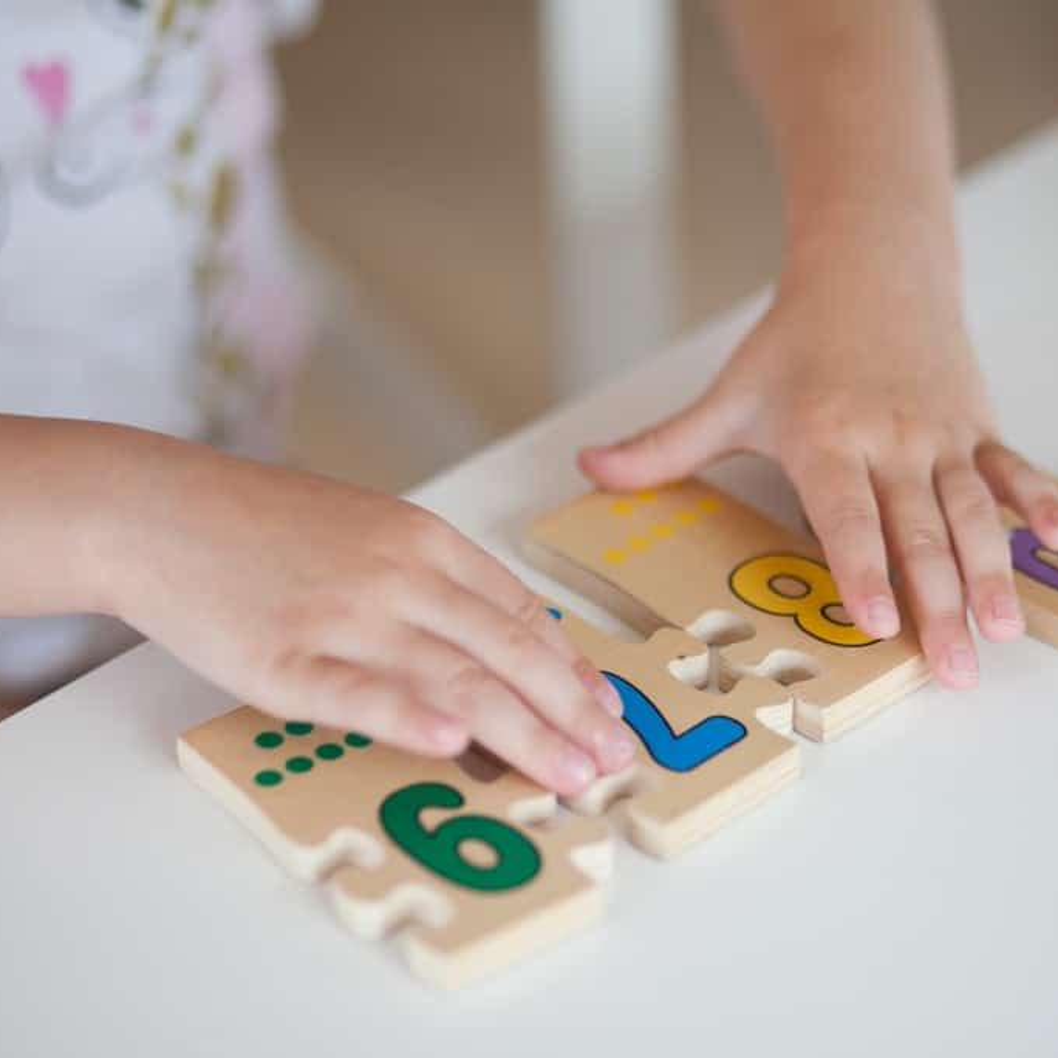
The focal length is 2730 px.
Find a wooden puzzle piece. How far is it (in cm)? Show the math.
Location: (407, 839)
Endpoints: (177, 743), (593, 921)
Size in pixels = √((593 − 177)² + (921 − 743)²) = 452 px
True size ≈ 8.8 cm
Depth = focal length × true size ÷ size in pixels = 2730 × 8.8 ÷ 452 = 53.2 cm
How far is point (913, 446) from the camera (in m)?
0.619
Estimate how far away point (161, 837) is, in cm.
54.2
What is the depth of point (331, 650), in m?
0.549
